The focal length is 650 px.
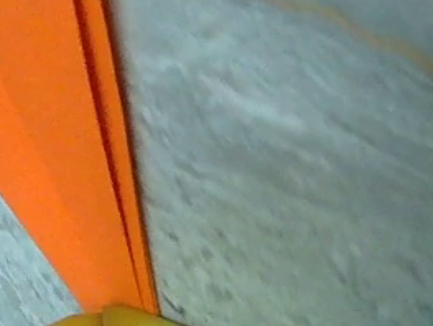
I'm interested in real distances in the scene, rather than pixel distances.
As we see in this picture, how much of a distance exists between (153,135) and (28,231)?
3.7 centimetres

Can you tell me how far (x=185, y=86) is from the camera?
7.1cm

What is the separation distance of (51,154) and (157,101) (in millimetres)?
23

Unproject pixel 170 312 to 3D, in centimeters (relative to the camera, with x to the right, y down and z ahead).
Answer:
(-0.6, 2.0, 8.8)

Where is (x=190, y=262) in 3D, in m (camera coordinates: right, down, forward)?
(-0.004, 0.012, 0.082)

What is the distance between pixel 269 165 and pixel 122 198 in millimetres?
23

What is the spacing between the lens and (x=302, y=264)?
0.072m

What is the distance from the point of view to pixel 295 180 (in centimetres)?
6.8

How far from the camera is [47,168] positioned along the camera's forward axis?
9.1cm

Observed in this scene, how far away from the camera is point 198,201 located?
77 mm

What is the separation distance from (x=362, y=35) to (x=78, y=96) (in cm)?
3.8

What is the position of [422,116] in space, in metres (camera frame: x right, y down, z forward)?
(0.017, -0.004, 0.058)

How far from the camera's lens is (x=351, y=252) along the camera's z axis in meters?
0.067

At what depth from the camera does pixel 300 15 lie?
60 millimetres

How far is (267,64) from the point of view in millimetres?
64

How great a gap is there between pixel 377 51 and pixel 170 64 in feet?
0.077

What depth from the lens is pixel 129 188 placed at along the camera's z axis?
82 mm

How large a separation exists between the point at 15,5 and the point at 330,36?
0.044m
